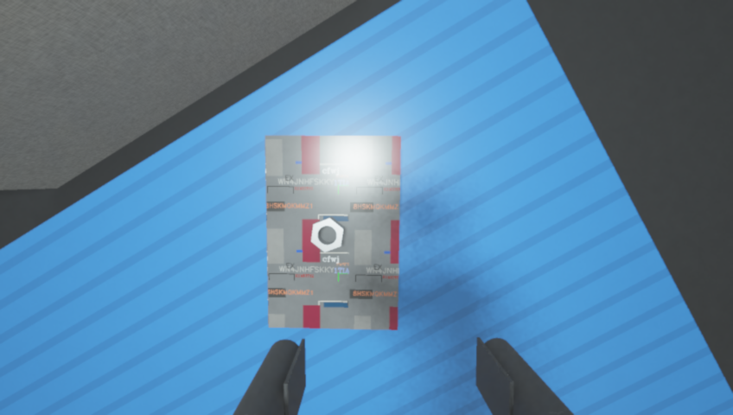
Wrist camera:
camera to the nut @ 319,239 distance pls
36.0 cm
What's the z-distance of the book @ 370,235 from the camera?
37.1 cm
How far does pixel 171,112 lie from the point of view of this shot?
100.3 cm
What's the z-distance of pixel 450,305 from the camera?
38.5 cm
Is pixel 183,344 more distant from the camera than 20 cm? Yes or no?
yes
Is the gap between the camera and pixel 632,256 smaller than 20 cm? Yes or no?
no
